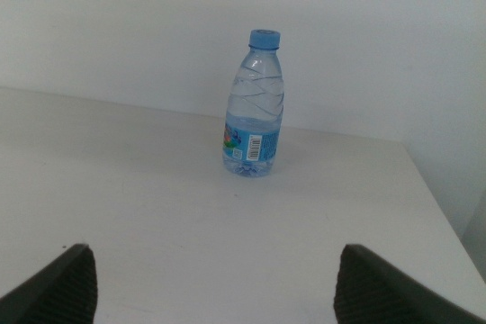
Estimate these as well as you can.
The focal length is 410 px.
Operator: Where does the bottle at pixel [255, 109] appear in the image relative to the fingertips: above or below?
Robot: Above.
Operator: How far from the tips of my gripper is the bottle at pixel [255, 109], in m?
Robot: 0.351m.
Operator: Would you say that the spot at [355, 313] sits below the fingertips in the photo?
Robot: Yes.
